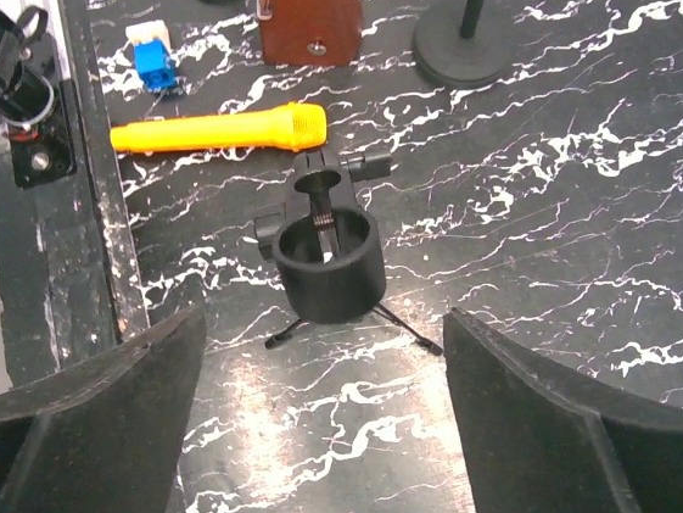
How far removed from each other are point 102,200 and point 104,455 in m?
0.506

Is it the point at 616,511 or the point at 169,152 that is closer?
the point at 616,511

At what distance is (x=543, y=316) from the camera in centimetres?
46.2

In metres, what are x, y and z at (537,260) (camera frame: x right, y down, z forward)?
(0.193, 0.004, 0.475)

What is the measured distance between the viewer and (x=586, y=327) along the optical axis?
458 millimetres

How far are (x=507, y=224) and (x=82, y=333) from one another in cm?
45.1

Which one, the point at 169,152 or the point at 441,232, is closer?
the point at 441,232

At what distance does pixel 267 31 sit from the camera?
1.634 feet

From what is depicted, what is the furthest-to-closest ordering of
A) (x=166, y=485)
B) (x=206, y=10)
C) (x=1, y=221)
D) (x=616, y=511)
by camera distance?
(x=206, y=10)
(x=1, y=221)
(x=166, y=485)
(x=616, y=511)

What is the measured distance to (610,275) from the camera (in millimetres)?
468

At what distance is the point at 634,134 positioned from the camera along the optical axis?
0.501 m

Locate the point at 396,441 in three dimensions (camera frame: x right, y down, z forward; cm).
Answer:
(5.0, 17.1, 44.2)

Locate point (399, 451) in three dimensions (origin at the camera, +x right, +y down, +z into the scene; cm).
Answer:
(5.4, 17.9, 44.0)

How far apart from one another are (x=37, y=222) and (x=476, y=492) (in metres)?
0.554

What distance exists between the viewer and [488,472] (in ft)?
0.356

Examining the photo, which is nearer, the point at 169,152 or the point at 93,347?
the point at 93,347

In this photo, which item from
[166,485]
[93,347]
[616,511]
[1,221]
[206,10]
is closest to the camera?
[616,511]

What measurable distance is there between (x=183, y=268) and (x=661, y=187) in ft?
1.624

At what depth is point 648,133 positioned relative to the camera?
0.500 metres

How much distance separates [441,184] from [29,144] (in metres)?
0.468

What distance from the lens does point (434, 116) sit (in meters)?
0.519

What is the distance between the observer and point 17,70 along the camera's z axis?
0.489 meters

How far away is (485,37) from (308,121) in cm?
21.8
